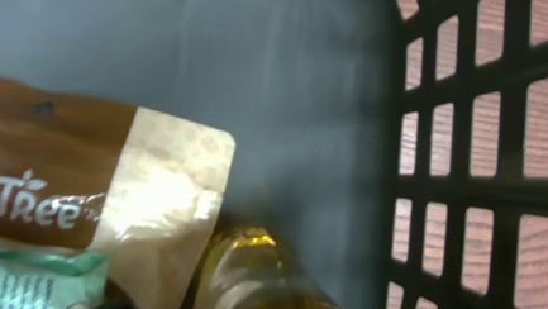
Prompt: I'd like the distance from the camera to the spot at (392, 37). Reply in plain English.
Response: The distance between the camera and the spot at (392, 37) comes out to 18.7 centimetres.

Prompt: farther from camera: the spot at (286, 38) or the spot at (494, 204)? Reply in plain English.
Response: As for the spot at (286, 38) and the spot at (494, 204), the farther away is the spot at (286, 38).

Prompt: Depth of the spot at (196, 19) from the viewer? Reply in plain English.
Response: The camera sees the spot at (196, 19) at a depth of 19.2 centimetres.

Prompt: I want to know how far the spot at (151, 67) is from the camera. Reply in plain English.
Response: The distance between the lens and the spot at (151, 67) is 18.8 centimetres.

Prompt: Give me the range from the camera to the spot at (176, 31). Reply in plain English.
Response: The picture puts the spot at (176, 31) at a depth of 19.0 centimetres.

